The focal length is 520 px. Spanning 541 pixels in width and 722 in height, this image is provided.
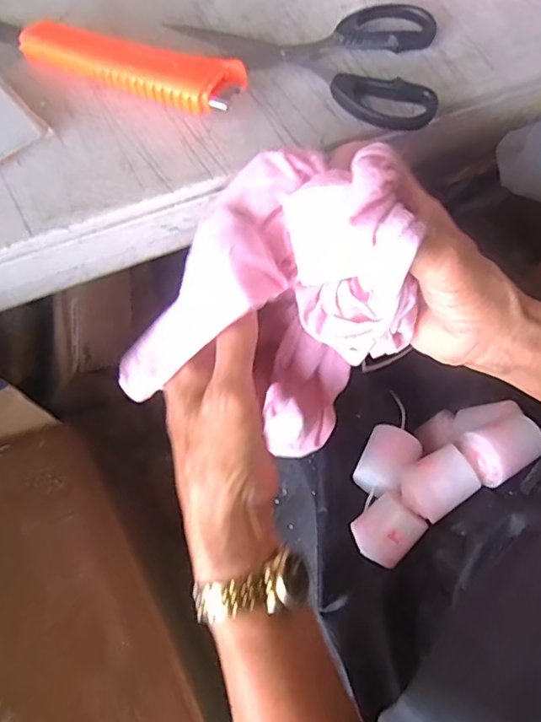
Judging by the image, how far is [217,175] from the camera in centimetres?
29.1

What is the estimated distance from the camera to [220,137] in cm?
29.9

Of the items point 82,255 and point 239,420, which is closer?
point 239,420

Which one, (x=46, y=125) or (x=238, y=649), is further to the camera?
(x=46, y=125)

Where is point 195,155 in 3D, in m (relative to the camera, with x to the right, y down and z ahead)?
(-0.043, -0.117, 0.295)

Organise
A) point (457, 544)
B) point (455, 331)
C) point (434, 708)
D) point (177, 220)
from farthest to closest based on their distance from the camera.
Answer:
1. point (457, 544)
2. point (177, 220)
3. point (455, 331)
4. point (434, 708)

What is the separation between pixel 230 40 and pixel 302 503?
0.320 metres

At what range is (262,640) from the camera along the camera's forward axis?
9.68 inches

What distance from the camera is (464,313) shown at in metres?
0.253

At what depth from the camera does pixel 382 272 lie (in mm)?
234

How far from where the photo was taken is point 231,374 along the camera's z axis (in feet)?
0.809

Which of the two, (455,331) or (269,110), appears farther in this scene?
(269,110)

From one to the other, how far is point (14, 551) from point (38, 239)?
0.264 meters

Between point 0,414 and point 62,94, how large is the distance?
0.257 metres

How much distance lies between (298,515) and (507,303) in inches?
8.69

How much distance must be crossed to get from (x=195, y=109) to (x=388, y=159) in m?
0.116

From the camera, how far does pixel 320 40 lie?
0.327 m

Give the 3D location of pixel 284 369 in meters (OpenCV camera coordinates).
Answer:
(0.009, 0.005, 0.320)

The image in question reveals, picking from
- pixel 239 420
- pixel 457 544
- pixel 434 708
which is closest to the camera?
pixel 434 708

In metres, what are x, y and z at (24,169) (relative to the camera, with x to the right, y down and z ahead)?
(-0.137, -0.106, 0.286)

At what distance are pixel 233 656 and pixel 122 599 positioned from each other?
0.212 meters

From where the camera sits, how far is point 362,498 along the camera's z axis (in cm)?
38.0

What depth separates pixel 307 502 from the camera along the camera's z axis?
389 mm
